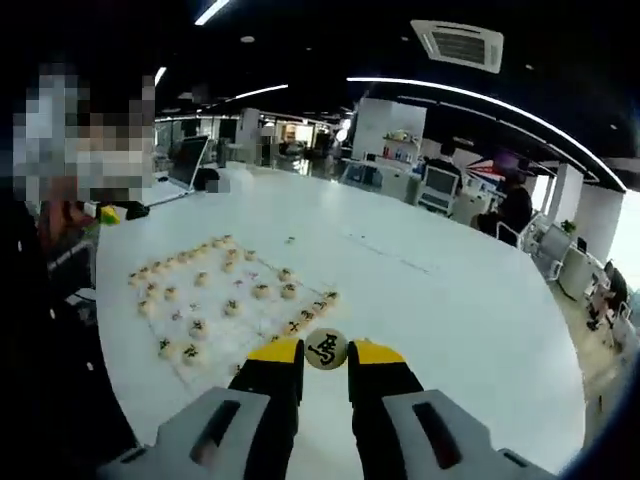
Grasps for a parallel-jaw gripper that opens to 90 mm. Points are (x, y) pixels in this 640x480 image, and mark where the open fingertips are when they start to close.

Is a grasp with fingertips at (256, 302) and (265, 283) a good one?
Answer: Yes

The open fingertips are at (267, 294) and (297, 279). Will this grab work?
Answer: No

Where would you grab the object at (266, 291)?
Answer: [[245, 300], [277, 284]]

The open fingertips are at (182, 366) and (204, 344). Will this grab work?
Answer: Yes

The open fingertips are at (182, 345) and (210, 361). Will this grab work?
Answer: Yes

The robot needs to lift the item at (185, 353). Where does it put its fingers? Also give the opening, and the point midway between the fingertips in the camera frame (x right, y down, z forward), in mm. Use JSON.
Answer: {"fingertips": [[177, 363], [208, 347]], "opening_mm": 47, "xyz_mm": [-157, 136, 187]}

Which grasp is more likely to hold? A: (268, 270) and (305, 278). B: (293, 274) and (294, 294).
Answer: A

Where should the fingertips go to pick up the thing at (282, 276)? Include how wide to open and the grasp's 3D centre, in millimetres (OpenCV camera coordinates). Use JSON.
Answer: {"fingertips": [[273, 275], [298, 276]], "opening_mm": 44, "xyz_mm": [-69, 61, 361]}

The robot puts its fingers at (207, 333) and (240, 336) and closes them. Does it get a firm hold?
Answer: No

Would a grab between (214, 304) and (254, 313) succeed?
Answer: Yes

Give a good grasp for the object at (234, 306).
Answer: [[221, 306], [245, 312]]

